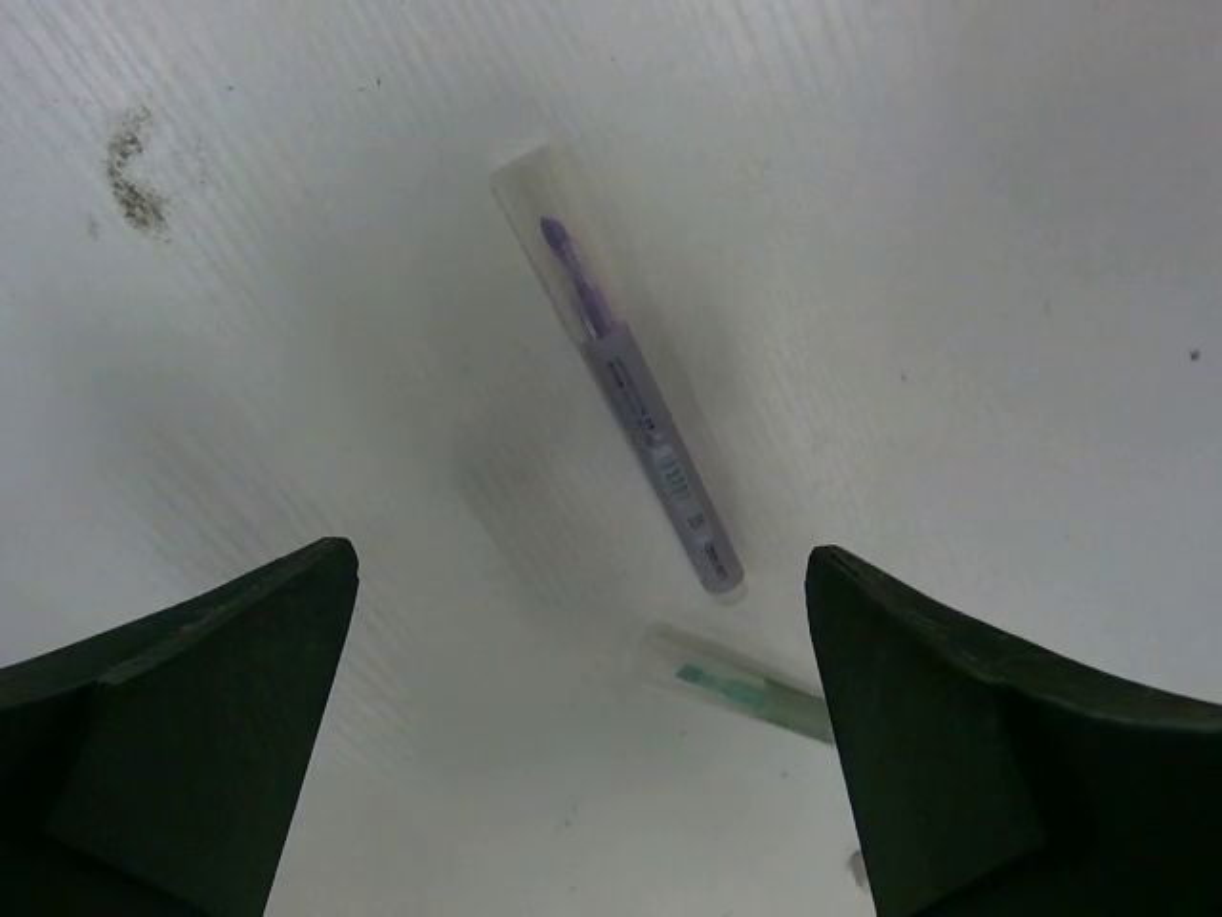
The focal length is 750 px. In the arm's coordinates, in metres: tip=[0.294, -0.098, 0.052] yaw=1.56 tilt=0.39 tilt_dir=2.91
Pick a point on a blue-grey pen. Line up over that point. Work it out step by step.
Blue-grey pen: at (608, 348)
Where the gripper would land: (567, 462)
Error right in the image ≈ 0.010 m
Error up in the image ≈ 0.029 m
Image right, in the arm's axes = (cos(yaw), sin(yaw)) = (cos(1.56), sin(1.56)) = (0.011, 1.000)
Image up, in the arm's axes = (-sin(yaw), cos(yaw)) = (-1.000, 0.011)
Move = error right × image right + error up × image up = 0.010 × (0.011, 1.000) + 0.029 × (-1.000, 0.011) = (-0.029, 0.010) m
Target = tip + move = (0.294, -0.098) + (-0.029, 0.010) = (0.265, -0.088) m
Distance to move = √((-0.029)² + 0.010²) = 0.031 m
Lined up before moving (within 0.02 m)? 0.031 ≥ 0.02, so no
